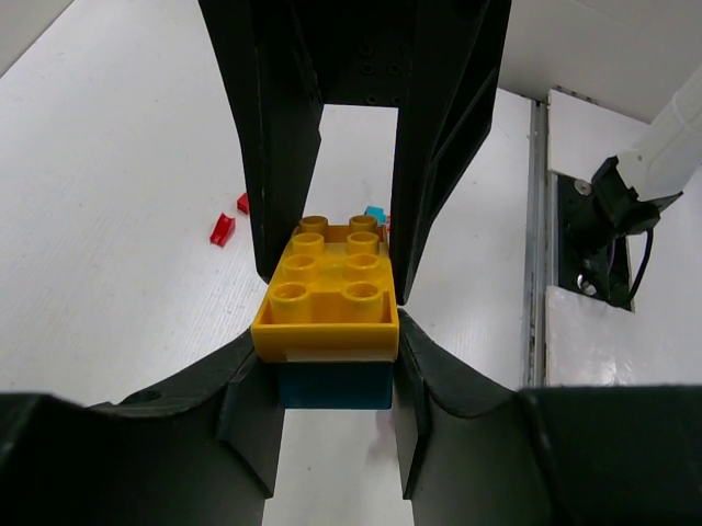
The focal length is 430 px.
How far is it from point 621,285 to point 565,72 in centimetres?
38.1

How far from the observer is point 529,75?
74.2 centimetres

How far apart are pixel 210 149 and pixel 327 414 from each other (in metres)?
0.350

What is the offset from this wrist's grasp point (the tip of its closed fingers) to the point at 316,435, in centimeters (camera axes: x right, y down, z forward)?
(-3.2, 14.9, 27.5)

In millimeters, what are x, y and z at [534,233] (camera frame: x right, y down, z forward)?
(254, -50, 601)

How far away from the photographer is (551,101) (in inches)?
28.71

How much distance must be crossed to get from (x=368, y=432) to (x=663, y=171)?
1.333 ft

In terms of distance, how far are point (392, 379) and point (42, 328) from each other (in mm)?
428

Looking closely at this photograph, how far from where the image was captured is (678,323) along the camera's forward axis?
23.20 inches

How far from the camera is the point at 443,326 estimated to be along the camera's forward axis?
508 mm

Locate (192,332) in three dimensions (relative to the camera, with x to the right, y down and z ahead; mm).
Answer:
(-166, 65, 438)

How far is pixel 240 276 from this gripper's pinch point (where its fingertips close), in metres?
0.347

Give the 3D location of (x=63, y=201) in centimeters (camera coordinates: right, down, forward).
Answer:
(-31.8, -7.4, 46.4)

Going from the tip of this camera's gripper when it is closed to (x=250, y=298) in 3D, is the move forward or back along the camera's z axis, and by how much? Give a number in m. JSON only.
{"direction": "forward", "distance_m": 0.317}

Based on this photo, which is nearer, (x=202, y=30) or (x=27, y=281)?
(x=27, y=281)

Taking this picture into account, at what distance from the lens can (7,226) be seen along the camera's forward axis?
439 millimetres

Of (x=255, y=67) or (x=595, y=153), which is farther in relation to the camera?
(x=595, y=153)

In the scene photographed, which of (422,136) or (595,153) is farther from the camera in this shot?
(595,153)

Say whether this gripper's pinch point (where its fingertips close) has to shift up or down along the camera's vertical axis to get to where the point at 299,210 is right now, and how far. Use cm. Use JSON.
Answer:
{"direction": "up", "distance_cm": 3.7}

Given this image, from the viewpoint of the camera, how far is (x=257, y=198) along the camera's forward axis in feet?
0.410

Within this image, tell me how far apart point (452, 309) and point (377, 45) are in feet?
1.355

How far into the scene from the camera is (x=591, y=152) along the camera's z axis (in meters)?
0.694

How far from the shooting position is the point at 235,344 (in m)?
0.107

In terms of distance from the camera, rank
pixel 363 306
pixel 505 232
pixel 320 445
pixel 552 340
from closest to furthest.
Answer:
pixel 363 306, pixel 320 445, pixel 552 340, pixel 505 232

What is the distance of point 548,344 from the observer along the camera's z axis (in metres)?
0.527

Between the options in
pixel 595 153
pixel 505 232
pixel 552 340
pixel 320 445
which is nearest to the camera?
pixel 320 445

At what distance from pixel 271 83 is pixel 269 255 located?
4.9 centimetres
